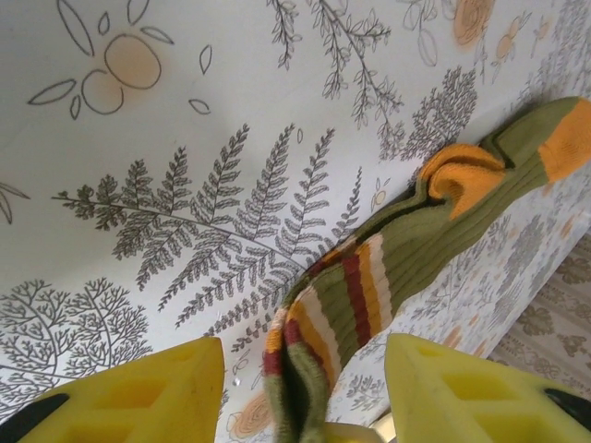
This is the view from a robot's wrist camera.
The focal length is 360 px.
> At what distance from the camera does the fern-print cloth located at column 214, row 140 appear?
About 4 inches
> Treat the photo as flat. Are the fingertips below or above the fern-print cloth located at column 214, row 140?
Below
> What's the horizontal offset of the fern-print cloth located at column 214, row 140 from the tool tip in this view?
1 inch left
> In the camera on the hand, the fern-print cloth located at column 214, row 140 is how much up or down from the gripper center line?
2 inches up
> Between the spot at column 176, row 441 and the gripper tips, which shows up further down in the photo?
The spot at column 176, row 441
